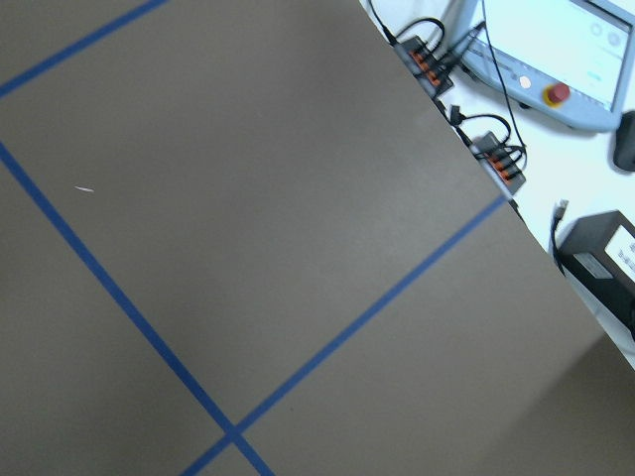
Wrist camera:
more distant of the surface at column 18, row 419 / the surface at column 543, row 100: The surface at column 543, row 100.
the surface at column 52, row 208 depth: 425 mm.
more distant of the surface at column 193, row 242 / the surface at column 567, row 406: The surface at column 567, row 406.
the surface at column 258, row 162 z distance from camera: 480 mm.
distance from camera to the surface at column 289, row 389: 458 mm.
